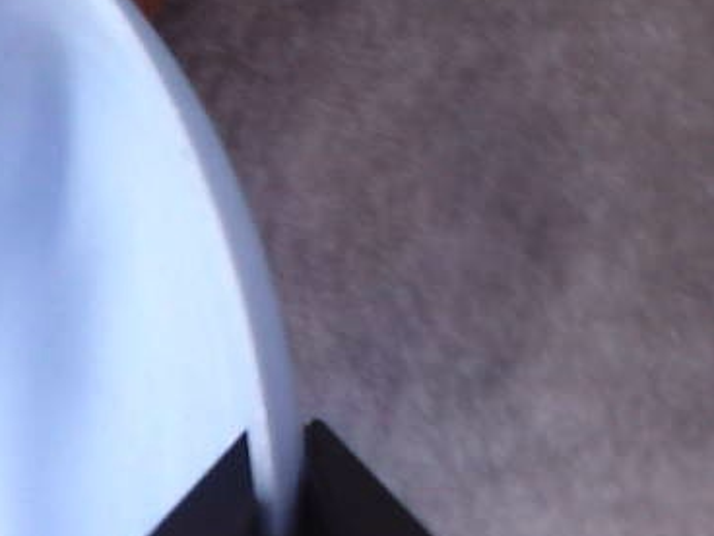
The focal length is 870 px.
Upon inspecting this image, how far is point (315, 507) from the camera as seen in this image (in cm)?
9.8

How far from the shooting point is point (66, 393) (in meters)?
0.159

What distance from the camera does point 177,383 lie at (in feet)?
0.448

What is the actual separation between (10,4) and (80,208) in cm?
3.7

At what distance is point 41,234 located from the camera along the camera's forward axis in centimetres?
16.0

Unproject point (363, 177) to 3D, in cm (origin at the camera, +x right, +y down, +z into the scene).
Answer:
(0.2, -2.6, 25.3)

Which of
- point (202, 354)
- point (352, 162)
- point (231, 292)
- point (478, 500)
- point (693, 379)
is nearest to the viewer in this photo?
point (231, 292)

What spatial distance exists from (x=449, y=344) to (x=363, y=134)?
6.6cm

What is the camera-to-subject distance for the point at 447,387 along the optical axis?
233 mm

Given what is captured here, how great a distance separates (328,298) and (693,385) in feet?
0.326

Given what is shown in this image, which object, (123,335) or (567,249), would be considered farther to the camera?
(567,249)

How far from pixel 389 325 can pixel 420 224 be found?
0.095ft

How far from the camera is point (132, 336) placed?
0.144 m

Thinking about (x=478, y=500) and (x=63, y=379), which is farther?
(x=478, y=500)

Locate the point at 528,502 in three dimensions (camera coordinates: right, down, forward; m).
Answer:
(0.041, 0.056, 0.218)

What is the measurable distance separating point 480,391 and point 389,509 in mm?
134

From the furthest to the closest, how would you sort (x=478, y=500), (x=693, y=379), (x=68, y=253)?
(x=478, y=500) → (x=693, y=379) → (x=68, y=253)

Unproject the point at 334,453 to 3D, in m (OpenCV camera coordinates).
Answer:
(-0.003, 0.023, 0.112)

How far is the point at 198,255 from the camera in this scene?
5.02 inches

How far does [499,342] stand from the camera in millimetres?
226

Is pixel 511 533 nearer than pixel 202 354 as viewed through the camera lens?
No

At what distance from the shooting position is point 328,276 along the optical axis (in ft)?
0.841

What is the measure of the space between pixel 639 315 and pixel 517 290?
1.17 inches
